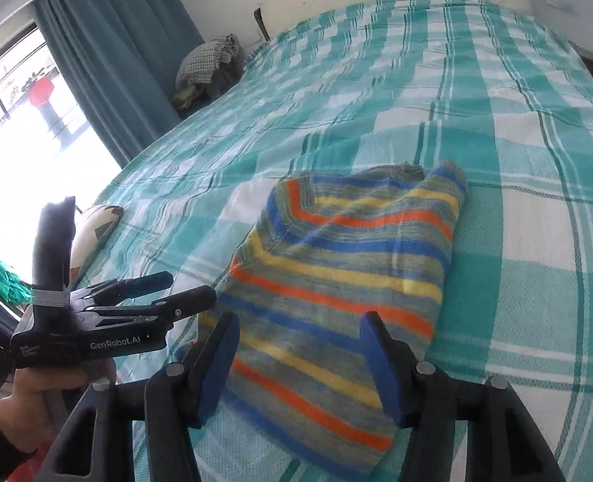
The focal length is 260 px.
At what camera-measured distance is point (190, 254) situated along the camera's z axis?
333 mm

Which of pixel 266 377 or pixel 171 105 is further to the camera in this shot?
pixel 171 105

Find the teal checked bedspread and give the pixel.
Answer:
[529,255]

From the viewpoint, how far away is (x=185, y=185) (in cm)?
50.8

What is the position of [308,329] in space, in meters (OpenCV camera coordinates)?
(0.009, 0.065, 0.186)

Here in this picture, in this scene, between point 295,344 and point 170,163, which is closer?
point 295,344

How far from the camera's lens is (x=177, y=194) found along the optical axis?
1.618 feet

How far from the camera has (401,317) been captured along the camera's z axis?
15.5 centimetres

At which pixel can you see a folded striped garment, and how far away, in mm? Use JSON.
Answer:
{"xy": [337, 289], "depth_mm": 196}

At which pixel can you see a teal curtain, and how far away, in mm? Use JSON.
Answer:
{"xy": [122, 62], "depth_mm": 1328}

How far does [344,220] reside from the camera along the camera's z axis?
243 mm

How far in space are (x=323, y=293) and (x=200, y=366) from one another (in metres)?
0.14

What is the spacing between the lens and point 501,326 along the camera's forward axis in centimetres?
12.8

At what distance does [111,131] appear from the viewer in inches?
60.32

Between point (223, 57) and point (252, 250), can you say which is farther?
point (223, 57)

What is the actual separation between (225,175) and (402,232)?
1.090ft

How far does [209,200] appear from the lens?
15.72 inches

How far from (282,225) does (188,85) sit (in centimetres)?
230.8

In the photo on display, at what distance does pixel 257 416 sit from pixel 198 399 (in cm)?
12.3

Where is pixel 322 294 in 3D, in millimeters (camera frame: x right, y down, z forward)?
(20, 41, 199)
